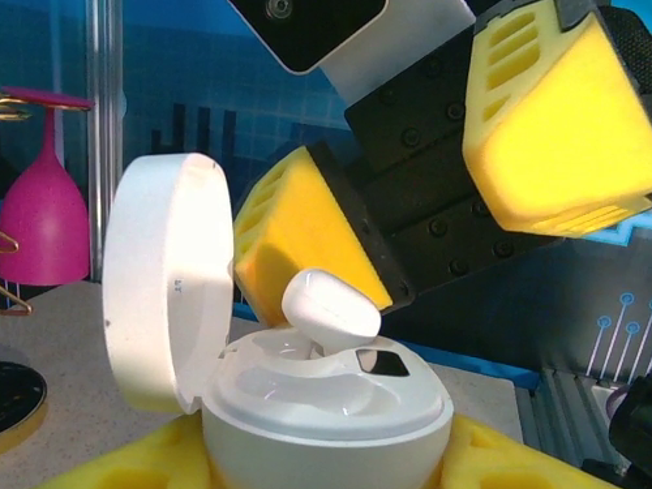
Q1. In this picture, how far from the camera is the open white charging case at (320,446)? Use a full sentence.
A1. The camera sees the open white charging case at (320,446) at a depth of 0.061 m.

Q2. Give the depth of the surface at (218,278) relative to the camera. Use a full sentence.
A2. The picture puts the surface at (218,278) at a depth of 0.104 m.

Q3. How much distance separates the camera from the surface at (527,31)? Use a full sentence.
A3. The range from the camera to the surface at (527,31) is 0.107 m.

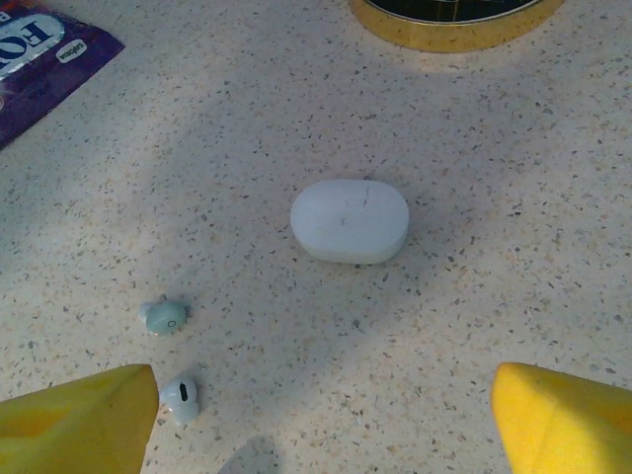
Q4. In this picture, how far from the camera is the white case at (350,219)? Use a full sentence.
A4. The camera sees the white case at (350,219) at a depth of 0.188 m.

Q5. Give the depth of the surface at (353,392) relative to the camera. Use a full sentence.
A5. The picture puts the surface at (353,392) at a depth of 0.183 m.

Q6. How much distance separates the camera from the surface at (41,55)? Use a full sentence.
A6. The range from the camera to the surface at (41,55) is 0.288 m.

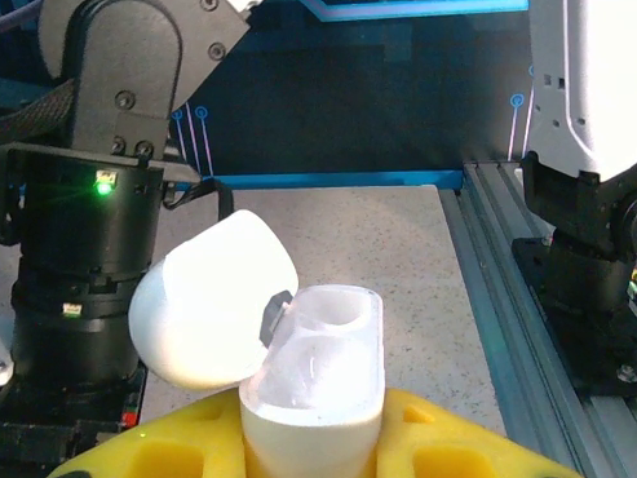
Q7. In this picture, how far from the camera is the surface at (248,306)? Use a full sentence.
A7. The camera sees the surface at (248,306) at a depth of 0.078 m.

Q8. Give the depth of the white charging case at (314,425) relative to the camera. Use a full sentence.
A8. The picture puts the white charging case at (314,425) at a depth of 0.063 m.

Q9. How much distance separates the camera from the surface at (597,51)? Use a full sentence.
A9. The range from the camera to the surface at (597,51) is 0.288 m.

